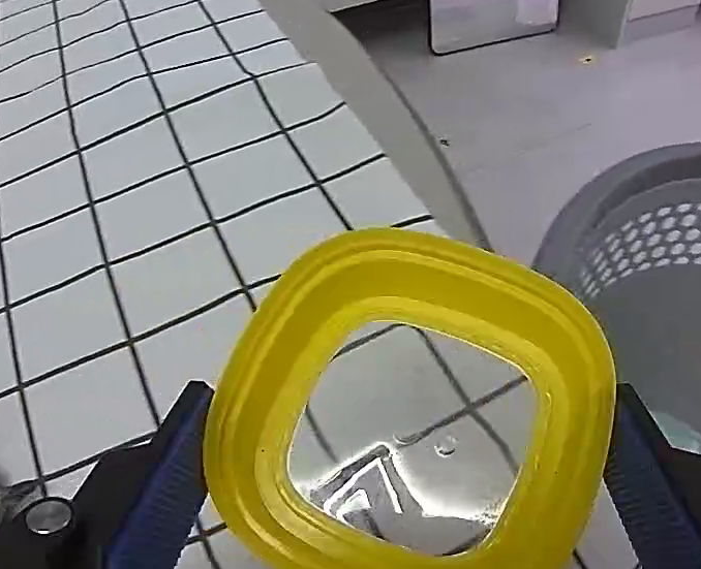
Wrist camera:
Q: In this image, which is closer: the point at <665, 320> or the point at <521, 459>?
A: point at <521, 459>
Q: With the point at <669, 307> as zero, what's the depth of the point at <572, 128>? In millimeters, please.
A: 997
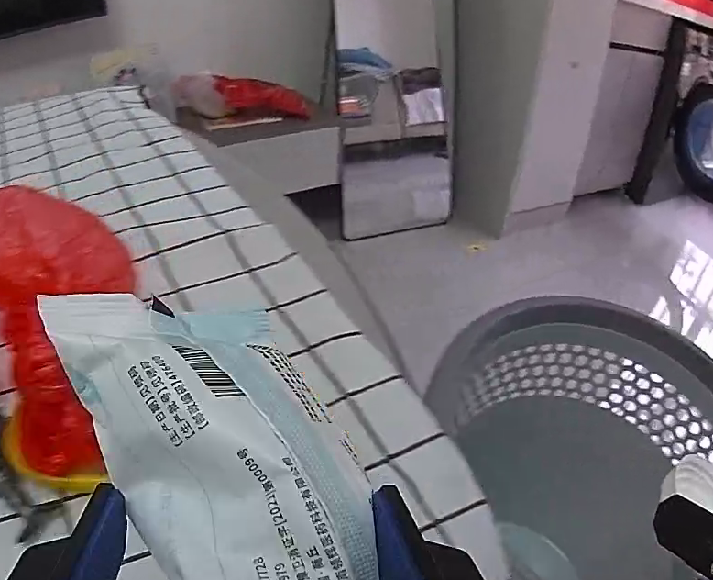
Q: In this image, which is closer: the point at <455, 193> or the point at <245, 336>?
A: point at <245, 336>
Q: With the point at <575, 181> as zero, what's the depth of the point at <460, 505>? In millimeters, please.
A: -1694
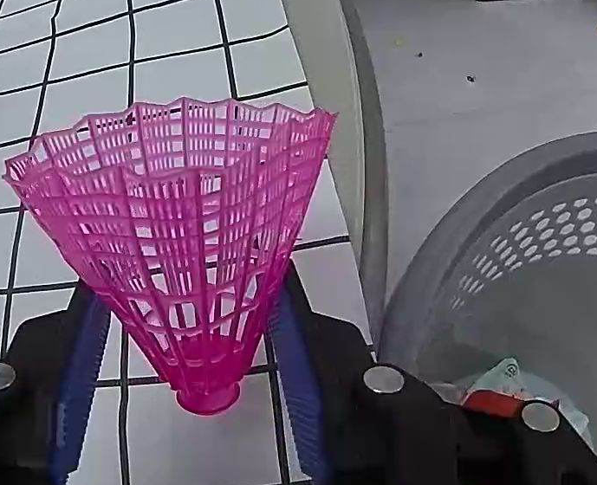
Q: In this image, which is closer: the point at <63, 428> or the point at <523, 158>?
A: point at <63, 428>
